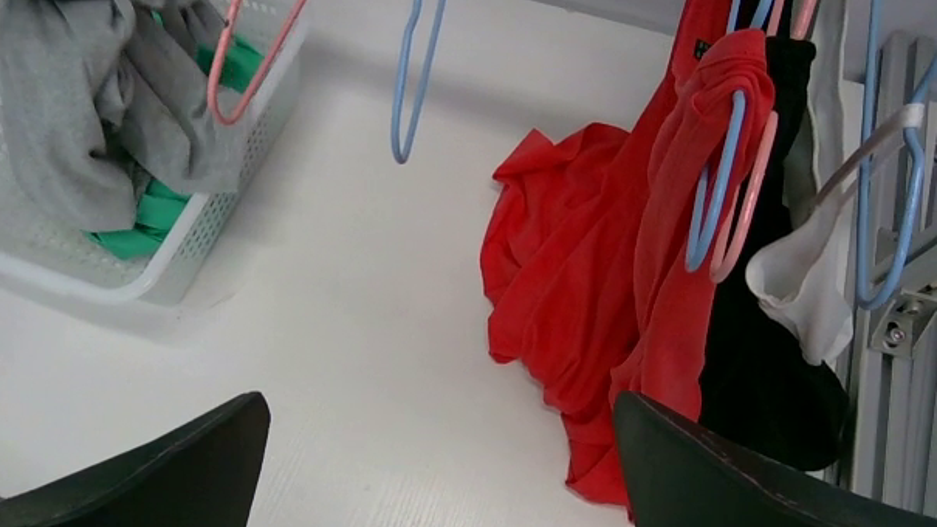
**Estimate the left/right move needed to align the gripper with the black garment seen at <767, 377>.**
Right 26.3 cm

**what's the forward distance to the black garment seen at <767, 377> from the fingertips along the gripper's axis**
~20.2 cm

